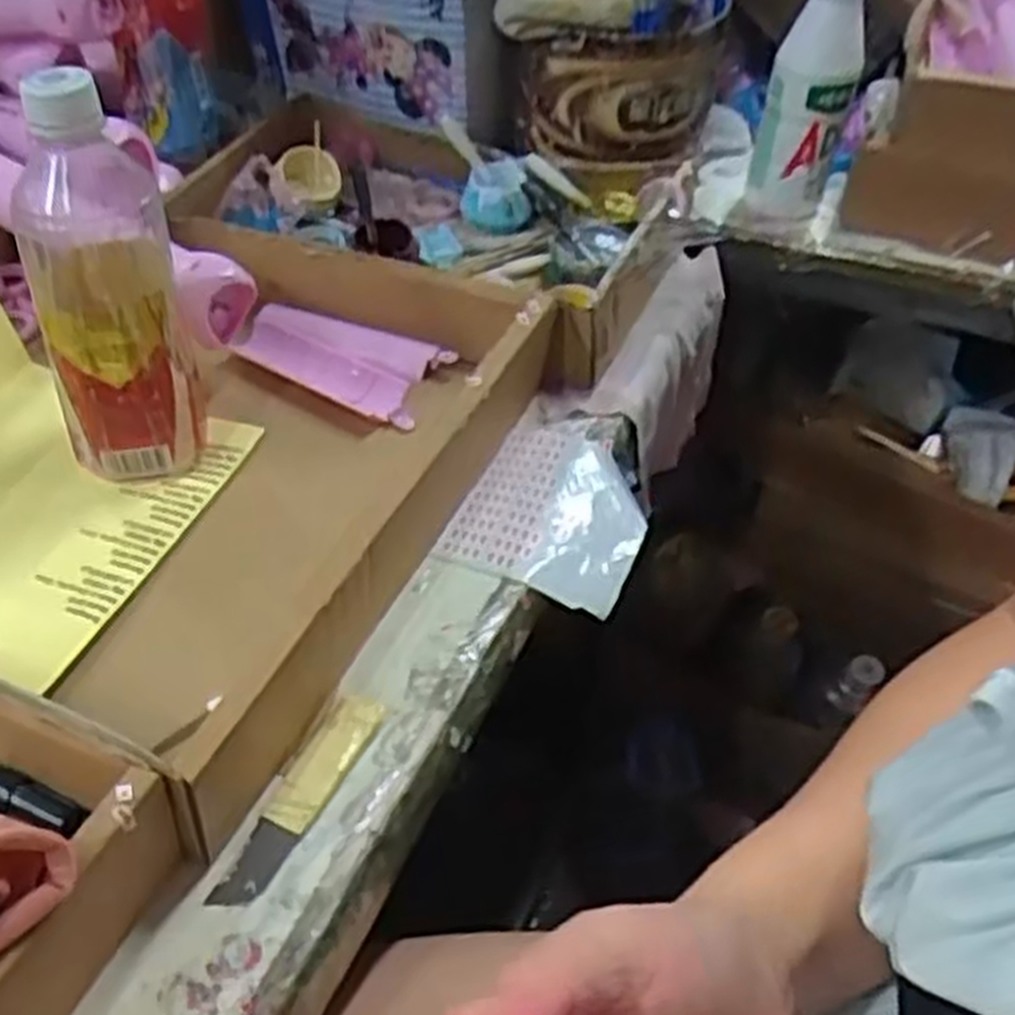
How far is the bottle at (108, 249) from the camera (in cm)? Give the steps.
Edges: (58, 66), (142, 482)
Physical size ≈ 19.8 cm
Size in the image = sqrt((142 - 58)^2 + (482 - 66)^2) = 424 px
Focal length ≈ 1050 px
Distance from the camera = focal length * physical size / size in the image = 1050 * 19.8 / 424 = 49.0 cm
